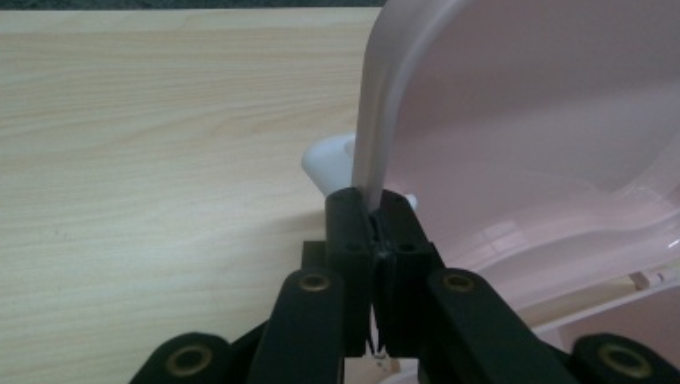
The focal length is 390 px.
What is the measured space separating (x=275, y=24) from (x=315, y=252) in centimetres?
30.1

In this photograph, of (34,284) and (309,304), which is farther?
(34,284)

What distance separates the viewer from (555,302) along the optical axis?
33.9 centimetres

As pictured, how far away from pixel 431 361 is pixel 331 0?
1.175m

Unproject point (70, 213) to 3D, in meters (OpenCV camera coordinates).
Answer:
(-0.195, 0.016, 0.272)

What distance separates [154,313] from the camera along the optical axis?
0.890 ft

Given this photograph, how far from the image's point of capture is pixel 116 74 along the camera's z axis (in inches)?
11.80

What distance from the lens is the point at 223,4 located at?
3.401 ft

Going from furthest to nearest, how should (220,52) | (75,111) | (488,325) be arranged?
(220,52) > (75,111) > (488,325)

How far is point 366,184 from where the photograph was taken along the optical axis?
0.345 ft

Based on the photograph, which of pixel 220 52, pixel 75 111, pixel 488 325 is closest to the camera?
pixel 488 325

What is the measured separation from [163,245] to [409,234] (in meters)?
0.246

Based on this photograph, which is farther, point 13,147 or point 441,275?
point 13,147

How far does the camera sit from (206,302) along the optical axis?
28.0cm

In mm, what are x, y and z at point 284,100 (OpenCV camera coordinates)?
(-47, -77, 326)

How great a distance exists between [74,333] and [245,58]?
0.244 metres

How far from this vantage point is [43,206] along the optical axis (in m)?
0.269

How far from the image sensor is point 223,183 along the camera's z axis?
30.1cm

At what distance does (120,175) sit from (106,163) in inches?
0.56

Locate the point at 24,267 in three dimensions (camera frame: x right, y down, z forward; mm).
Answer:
(-220, 52, 259)

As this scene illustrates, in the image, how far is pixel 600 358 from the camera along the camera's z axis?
0.058m

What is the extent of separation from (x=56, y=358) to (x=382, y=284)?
10.95 inches

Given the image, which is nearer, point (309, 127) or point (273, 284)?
point (273, 284)
